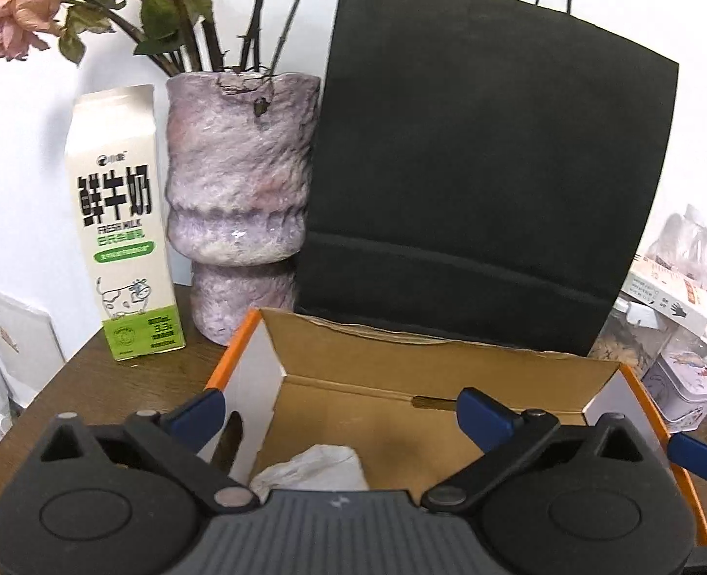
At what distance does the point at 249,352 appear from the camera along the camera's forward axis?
0.779ft

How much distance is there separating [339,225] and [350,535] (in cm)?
22.3

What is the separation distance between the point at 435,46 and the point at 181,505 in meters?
0.251

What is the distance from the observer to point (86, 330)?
0.530 m

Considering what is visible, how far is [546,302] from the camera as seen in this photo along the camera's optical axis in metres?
0.252

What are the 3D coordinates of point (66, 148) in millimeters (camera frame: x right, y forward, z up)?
(-202, 184, 102)

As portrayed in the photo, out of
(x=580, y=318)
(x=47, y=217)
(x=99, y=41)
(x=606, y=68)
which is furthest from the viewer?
(x=47, y=217)

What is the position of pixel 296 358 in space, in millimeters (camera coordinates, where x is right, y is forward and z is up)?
(-46, 285, -56)

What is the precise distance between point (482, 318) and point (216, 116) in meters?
0.242

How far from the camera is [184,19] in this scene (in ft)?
0.599

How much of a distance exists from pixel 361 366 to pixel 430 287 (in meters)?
0.082

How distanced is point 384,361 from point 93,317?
0.522m

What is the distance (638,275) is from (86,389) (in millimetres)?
486

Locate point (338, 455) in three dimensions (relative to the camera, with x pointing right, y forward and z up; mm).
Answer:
(-9, 227, -113)

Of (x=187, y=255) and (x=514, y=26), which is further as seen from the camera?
(x=187, y=255)

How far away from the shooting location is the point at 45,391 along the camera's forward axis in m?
0.228

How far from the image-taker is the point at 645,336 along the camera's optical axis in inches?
10.30

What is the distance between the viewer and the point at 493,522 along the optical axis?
0.049m

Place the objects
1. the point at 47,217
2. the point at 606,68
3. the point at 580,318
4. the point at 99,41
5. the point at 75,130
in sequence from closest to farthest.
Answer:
the point at 606,68
the point at 75,130
the point at 580,318
the point at 99,41
the point at 47,217

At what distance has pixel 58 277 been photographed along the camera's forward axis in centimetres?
48.1

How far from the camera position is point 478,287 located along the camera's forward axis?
0.846 feet

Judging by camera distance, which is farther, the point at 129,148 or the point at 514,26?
the point at 129,148

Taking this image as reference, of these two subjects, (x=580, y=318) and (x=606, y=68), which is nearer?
(x=606, y=68)
